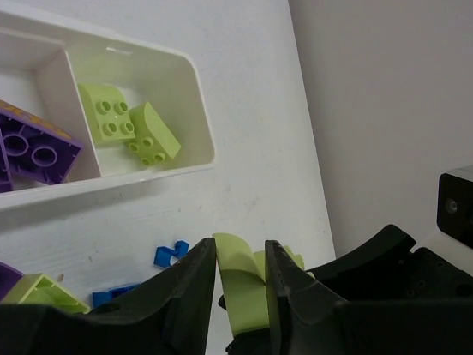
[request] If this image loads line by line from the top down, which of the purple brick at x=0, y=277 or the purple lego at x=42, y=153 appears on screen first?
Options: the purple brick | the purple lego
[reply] the purple lego
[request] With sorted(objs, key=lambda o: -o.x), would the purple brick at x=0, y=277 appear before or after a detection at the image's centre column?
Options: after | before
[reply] after
